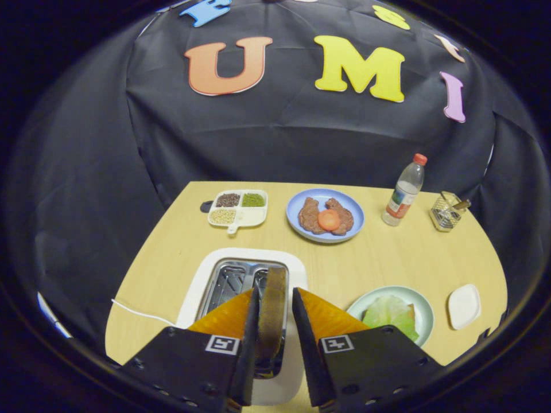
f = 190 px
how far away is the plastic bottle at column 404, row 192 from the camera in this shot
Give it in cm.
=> Roughly 37.2 centimeters from the viewpoint.
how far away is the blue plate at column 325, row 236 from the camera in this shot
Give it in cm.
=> Roughly 41.4 centimeters from the viewpoint.
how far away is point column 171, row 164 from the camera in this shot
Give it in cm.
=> Roughly 64.9 centimeters from the viewpoint.
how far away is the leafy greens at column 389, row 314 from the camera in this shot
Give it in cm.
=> Roughly 21.6 centimeters from the viewpoint.
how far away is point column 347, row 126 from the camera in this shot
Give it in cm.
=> Roughly 57.7 centimeters from the viewpoint.
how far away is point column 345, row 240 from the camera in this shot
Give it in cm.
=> Roughly 41.2 centimeters from the viewpoint.
